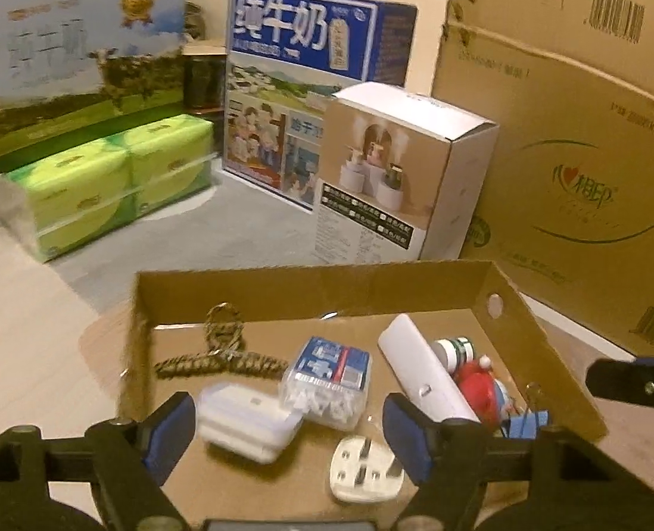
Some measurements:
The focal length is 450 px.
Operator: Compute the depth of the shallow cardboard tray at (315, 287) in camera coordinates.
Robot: approx. 386 mm
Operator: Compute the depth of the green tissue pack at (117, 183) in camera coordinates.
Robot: approx. 453 mm
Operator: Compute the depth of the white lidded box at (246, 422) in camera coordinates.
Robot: approx. 254 mm
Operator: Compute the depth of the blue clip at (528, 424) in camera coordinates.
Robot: approx. 322 mm
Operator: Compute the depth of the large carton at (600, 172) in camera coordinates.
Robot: approx. 387 mm
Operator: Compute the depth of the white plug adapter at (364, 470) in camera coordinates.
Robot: approx. 268 mm
